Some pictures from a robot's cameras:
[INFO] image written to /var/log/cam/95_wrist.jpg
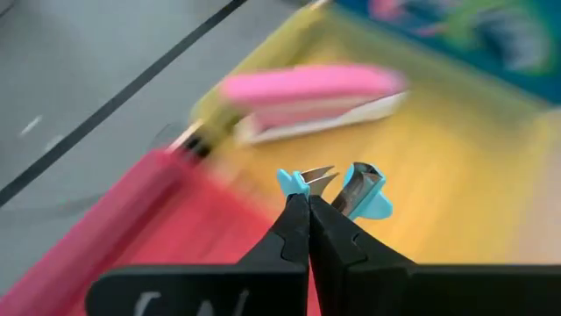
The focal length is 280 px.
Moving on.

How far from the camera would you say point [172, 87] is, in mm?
Looks like 1401 mm.
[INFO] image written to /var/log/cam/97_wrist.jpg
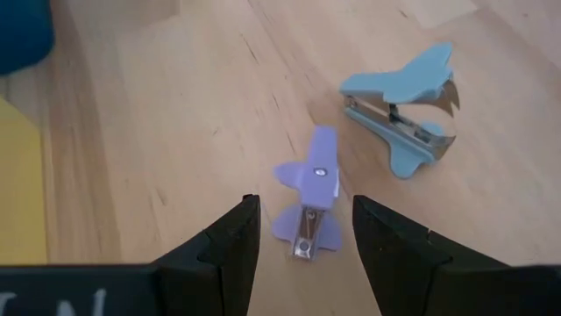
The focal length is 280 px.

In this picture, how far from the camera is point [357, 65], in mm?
It's roughly 167 mm from the lens.
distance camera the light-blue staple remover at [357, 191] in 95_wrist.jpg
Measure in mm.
Its depth is about 127 mm.
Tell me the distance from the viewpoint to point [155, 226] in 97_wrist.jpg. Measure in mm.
Close to 133 mm.
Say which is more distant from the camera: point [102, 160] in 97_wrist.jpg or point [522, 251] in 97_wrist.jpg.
Point [102, 160] in 97_wrist.jpg sits farther back.
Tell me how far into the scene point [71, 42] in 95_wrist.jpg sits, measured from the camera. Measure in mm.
It's roughly 1542 mm from the lens.
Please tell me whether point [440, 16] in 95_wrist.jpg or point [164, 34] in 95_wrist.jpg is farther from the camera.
Point [164, 34] in 95_wrist.jpg lies farther out.
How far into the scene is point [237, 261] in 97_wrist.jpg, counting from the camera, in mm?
About 71 mm.
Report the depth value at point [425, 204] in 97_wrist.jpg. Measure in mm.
Roughly 131 mm from the viewpoint.
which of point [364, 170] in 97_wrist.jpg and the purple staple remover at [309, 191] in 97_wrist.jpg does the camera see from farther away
Farther: point [364, 170] in 97_wrist.jpg
